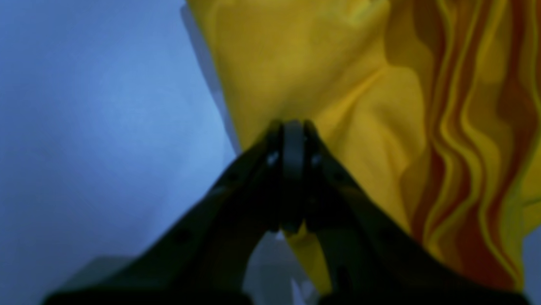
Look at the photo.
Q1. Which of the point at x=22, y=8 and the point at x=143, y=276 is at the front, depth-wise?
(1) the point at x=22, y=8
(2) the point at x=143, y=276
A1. (2)

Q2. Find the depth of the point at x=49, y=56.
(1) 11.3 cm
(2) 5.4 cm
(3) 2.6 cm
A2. (1)

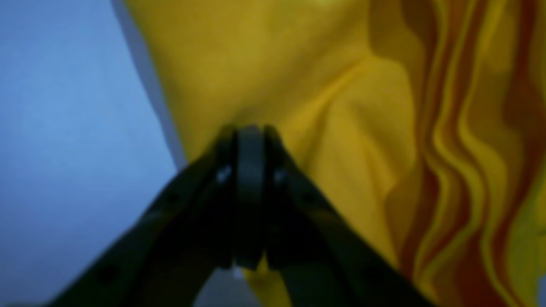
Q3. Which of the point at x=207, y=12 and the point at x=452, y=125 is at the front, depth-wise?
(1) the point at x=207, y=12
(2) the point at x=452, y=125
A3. (1)

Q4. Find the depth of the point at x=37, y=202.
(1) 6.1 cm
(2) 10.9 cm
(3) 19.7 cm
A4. (2)

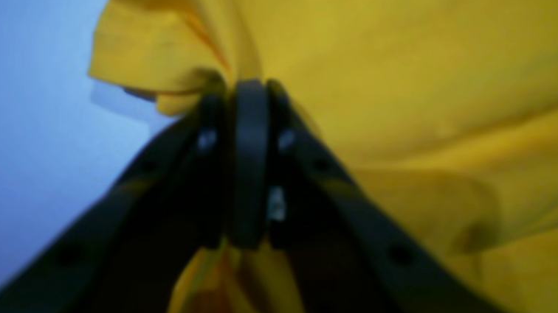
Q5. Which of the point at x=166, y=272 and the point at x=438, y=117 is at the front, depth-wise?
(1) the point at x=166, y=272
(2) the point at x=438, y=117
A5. (1)

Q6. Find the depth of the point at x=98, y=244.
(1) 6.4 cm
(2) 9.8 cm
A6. (1)

